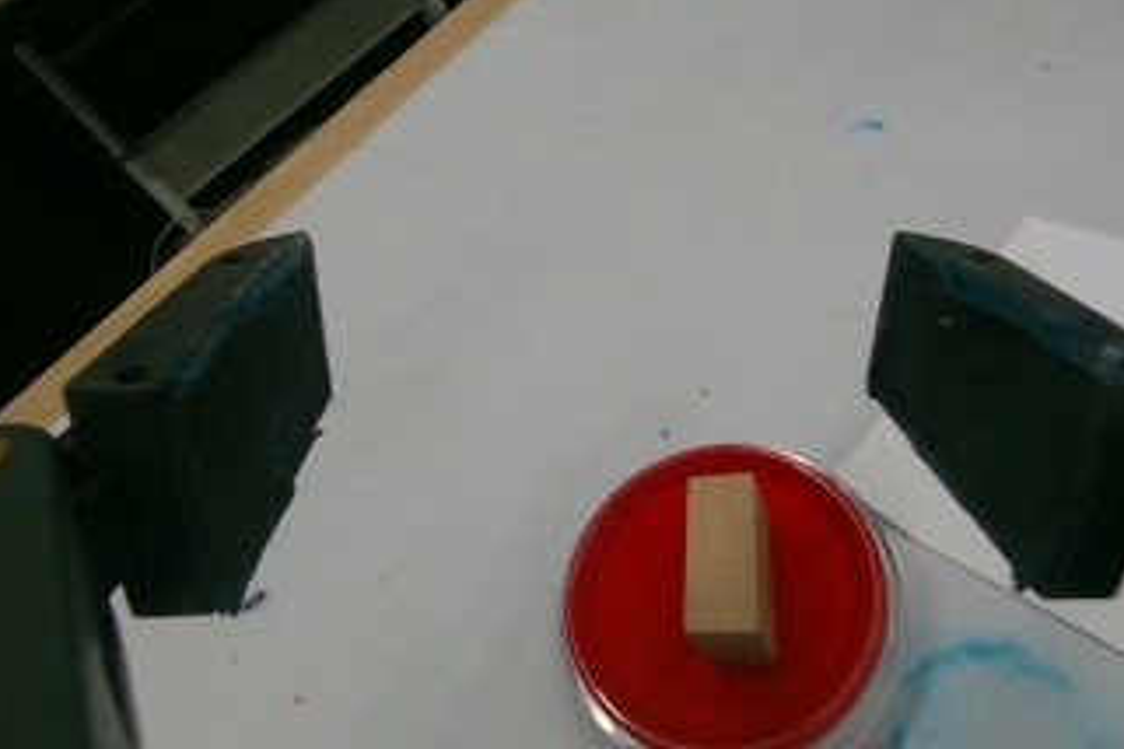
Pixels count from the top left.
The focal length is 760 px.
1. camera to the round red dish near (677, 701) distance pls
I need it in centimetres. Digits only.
16.6
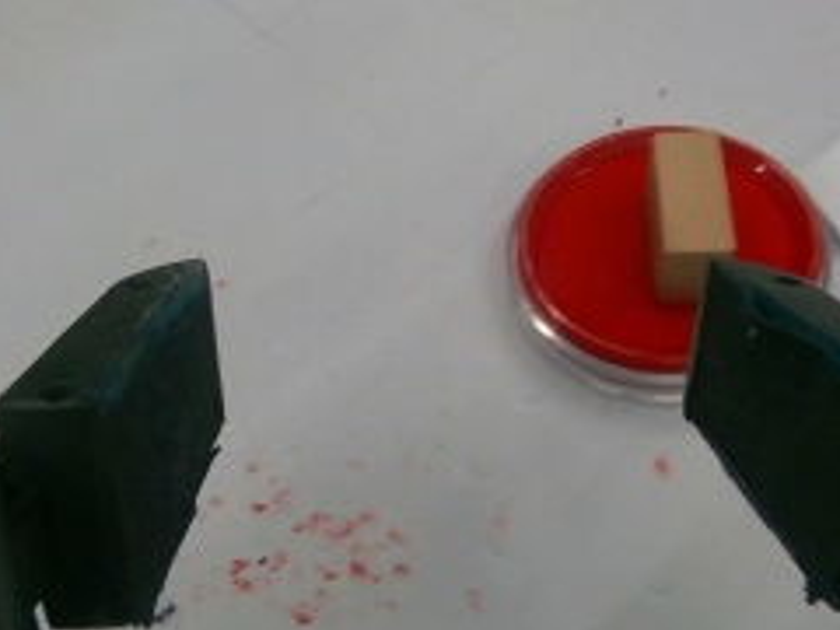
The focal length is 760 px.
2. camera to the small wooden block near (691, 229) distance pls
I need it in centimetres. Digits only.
16.8
